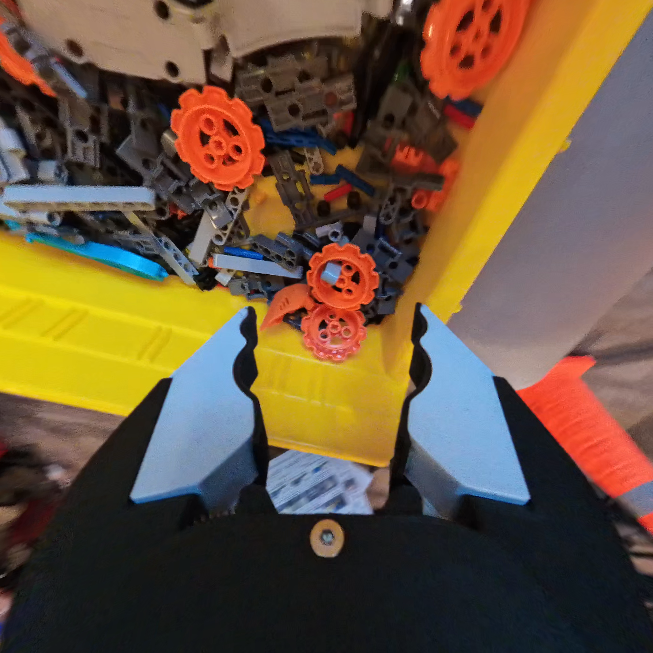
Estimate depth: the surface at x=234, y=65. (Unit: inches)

4.9 in.

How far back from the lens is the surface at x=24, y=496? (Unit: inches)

94.4 in.

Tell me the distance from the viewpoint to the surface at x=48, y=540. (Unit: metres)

0.055 m.

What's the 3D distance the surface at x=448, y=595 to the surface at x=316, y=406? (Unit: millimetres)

122 mm.

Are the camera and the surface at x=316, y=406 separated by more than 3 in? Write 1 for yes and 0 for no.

1

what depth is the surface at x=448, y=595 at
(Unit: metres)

0.042 m.

